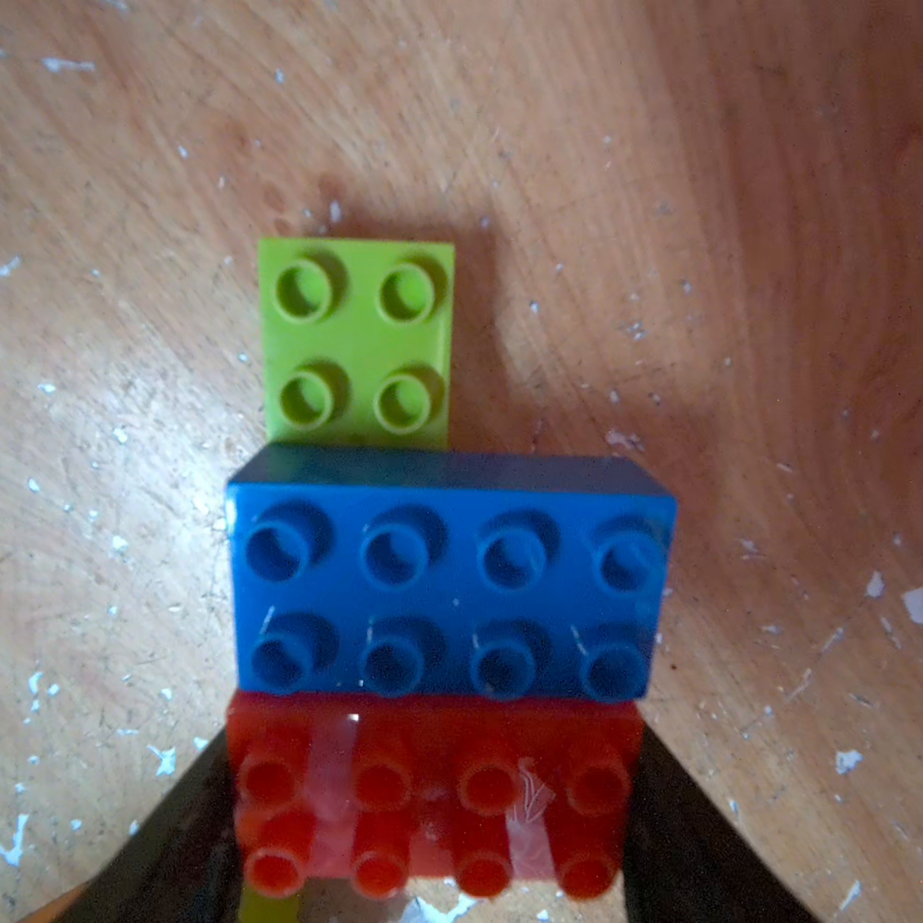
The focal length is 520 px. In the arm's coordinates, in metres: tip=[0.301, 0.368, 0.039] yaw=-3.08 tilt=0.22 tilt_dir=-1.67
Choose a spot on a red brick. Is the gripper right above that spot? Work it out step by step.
Red brick: pixel (432, 832)
Going straight down, the gripper lands at: (439, 748)
Gap right in the picture ≈ -0.002 m
Gap up in the picture ≈ 0.000 m
Picture right, in the arm's axes = (cos(yaw), sin(yaw)) = (cos(-3.08), sin(-3.08)) = (-0.998, -0.062)
Picture up, in the arm's axes = (-sin(yaw), cos(yaw)) = (0.062, -0.998)
Move = gap right × picture right + gap up × picture up = -0.002 × (-0.998, -0.062) + 0.000 × (0.062, -0.998) = (0.002, 0.000) m
Goal = tip + move = (0.301, 0.368) + (0.002, 0.000) = (0.303, 0.368) m
Distance to move = √(0.002² + 0.000²) = 0.002 m
Lined up (within 0.02 m)? 0.002 < 0.02, so yes
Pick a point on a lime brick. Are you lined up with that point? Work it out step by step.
Lime brick: pixel (359, 344)
Going straight down, the gripper lands at: (439, 748)
Gap right in the picture ≈ -0.014 m
Gap up in the picture ≈ 0.067 m
Picture right, in the arm's axes = (cos(yaw), sin(yaw)) = (cos(-3.08), sin(-3.08)) = (-0.998, -0.062)
Picture up, in the arm's axes = (-sin(yaw), cos(yaw)) = (0.062, -0.998)
Move = gap right × picture right + gap up × picture up = -0.014 × (-0.998, -0.062) + 0.067 × (0.062, -0.998) = (0.018, -0.066) m
Goal = tip + move = (0.301, 0.368) + (0.018, -0.066) = (0.319, 0.302) m
Distance to move = √(0.018² + (-0.066)²) = 0.068 m
Lined up (within 0.02 m)? 0.068 ≥ 0.02, so no
